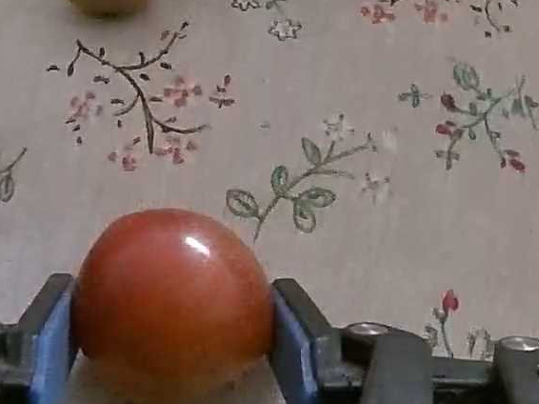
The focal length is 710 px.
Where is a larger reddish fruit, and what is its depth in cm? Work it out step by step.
Pixel: (171, 299)
Edge pixels: (121, 218), (216, 390)
Span in pixels = √((216 - 121)² + (390 - 218)²) = 196 px
Real span ≈ 3.8 cm
Distance = focal length × real span / span in pixels = 710 × 3.8 / 196 = 13.8 cm
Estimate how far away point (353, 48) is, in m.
0.22
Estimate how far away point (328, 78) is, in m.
0.21
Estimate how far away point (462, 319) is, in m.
0.16
